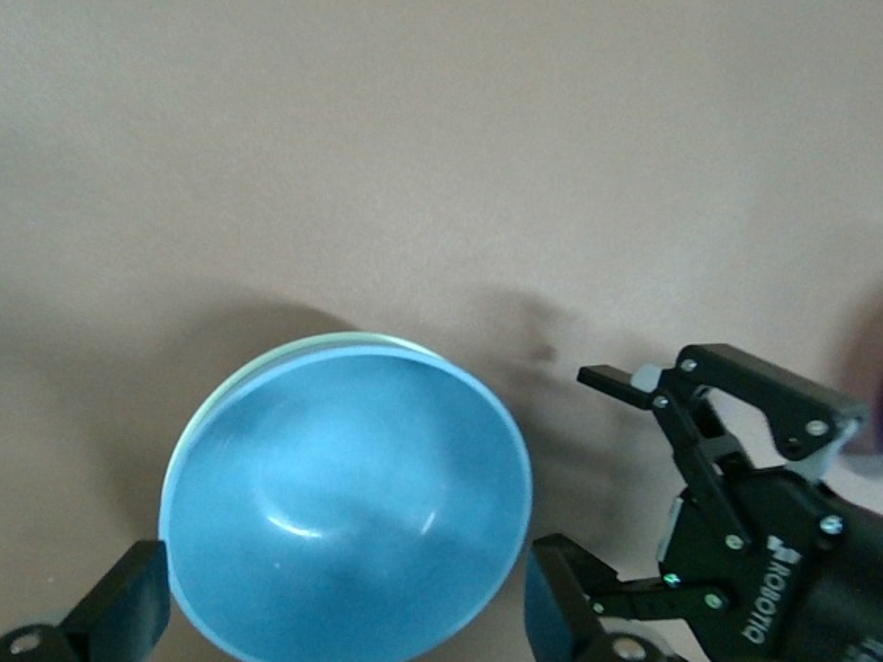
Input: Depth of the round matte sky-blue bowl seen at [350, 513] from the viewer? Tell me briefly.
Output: Estimated at 26.7 centimeters.
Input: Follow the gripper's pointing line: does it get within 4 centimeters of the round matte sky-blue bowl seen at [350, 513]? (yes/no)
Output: yes
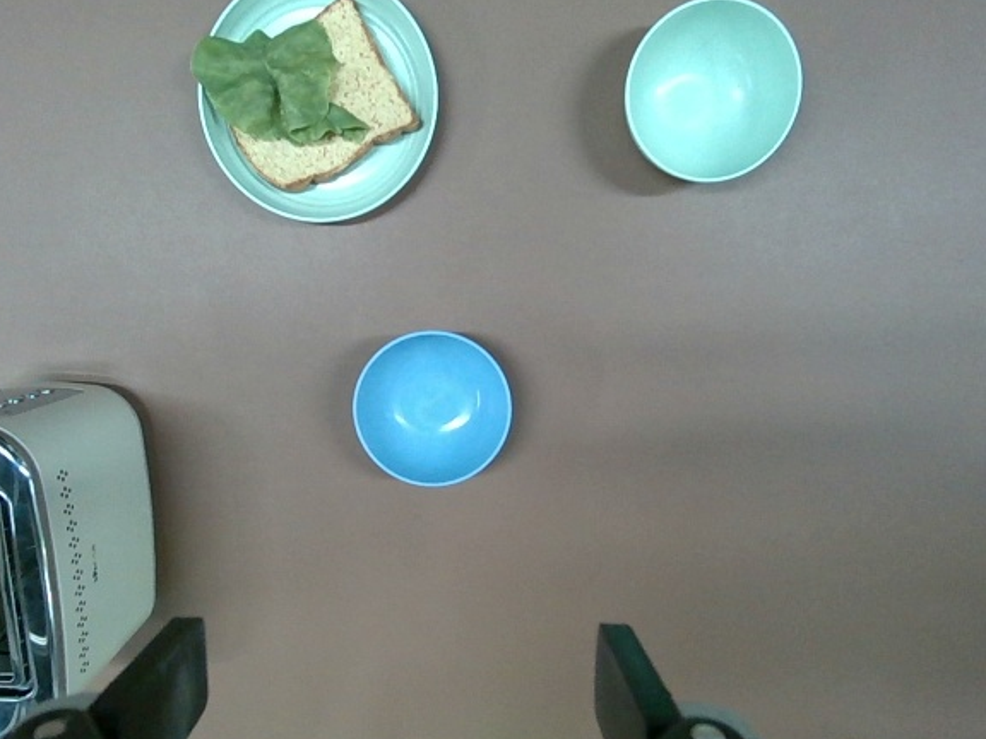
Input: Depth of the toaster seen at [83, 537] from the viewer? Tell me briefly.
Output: Estimated at 51.7 centimeters.
